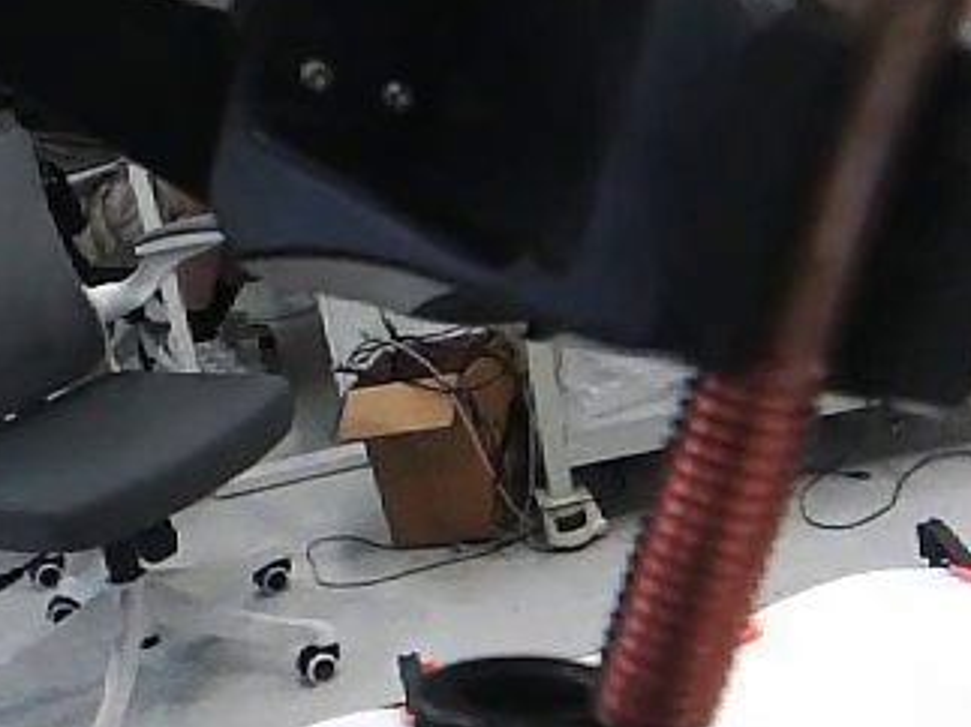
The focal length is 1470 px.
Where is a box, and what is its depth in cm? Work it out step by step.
Location: (440, 428)
Edges: (420, 342), (446, 545)
Span in the image = √((446 - 420)² + (545 - 342)²) = 205 px
True span ≈ 36.2 cm
Depth = focal length × true span / span in the image = 1470 × 36.2 / 205 = 259.6 cm
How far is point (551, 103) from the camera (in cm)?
11.7
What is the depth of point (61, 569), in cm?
254.6
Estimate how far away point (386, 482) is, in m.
2.494
